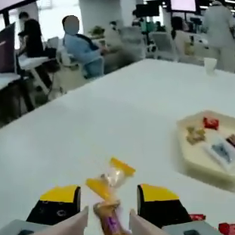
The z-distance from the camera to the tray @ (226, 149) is 26.7 centimeters.
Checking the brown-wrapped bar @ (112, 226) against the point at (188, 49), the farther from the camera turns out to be the point at (188, 49).
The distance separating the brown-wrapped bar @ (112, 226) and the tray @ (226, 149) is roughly 25.6 centimeters.
